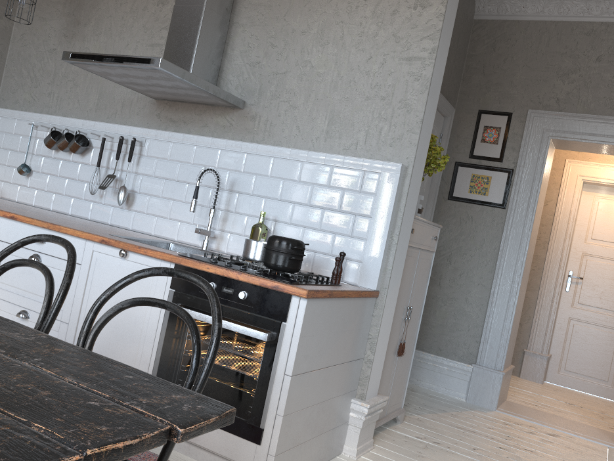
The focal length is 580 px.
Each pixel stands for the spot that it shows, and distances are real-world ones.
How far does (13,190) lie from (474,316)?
3.65 meters

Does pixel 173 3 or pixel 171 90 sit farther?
pixel 173 3

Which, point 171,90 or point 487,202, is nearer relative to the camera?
point 171,90

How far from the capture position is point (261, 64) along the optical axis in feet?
11.4

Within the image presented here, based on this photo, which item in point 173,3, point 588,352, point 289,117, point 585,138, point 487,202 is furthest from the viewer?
point 588,352

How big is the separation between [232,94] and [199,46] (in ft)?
1.07

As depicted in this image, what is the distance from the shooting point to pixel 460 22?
4.61m

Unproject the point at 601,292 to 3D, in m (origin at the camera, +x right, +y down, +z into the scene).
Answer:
(3.10, 0.66, 5.97)

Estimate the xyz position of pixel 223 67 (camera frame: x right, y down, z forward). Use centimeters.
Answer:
(-51, -100, 361)

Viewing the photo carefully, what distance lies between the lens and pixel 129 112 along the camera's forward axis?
13.0ft

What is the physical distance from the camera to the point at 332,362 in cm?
266

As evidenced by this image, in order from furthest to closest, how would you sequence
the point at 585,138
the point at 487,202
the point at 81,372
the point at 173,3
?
the point at 487,202 > the point at 585,138 > the point at 173,3 > the point at 81,372

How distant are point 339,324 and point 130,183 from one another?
189 centimetres

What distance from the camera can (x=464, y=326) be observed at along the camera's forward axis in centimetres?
469

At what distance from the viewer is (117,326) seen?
2.81 metres

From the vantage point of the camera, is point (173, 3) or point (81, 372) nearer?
point (81, 372)

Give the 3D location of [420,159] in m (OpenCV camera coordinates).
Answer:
(0.60, -0.37, 3.04)

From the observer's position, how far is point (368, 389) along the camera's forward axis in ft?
9.79

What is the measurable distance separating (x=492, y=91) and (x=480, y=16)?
2.21ft

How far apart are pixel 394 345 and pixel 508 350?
5.50 feet

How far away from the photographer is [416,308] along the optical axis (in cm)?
359

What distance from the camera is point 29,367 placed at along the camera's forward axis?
3.68ft

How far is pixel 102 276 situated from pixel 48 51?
7.72ft
